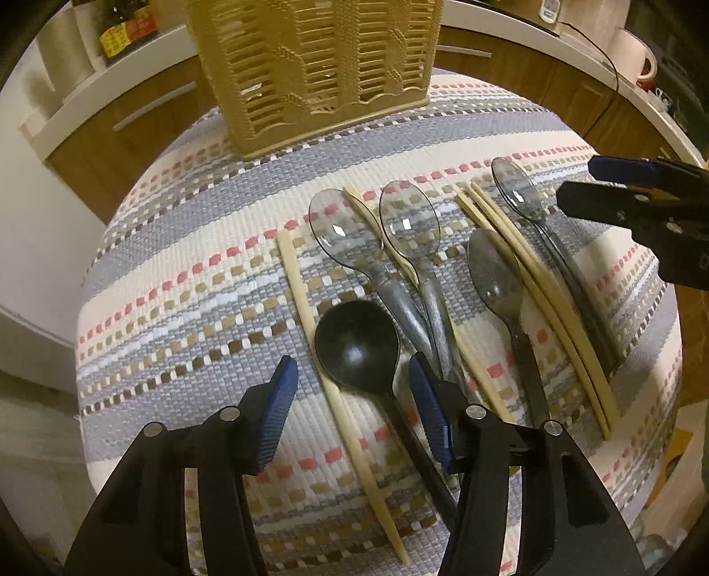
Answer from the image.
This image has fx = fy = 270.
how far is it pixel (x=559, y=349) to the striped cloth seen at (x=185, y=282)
Roughly 22.6 cm in a straight line.
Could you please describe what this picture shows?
Several spoons and wooden chopsticks lie on a striped woven cloth in front of a tan slotted basket, with gripper fingers at the edges and a kitchen counter behind.
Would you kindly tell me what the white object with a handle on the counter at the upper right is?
It looks like a white mug.
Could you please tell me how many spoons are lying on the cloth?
There are five spoons on the cloth.
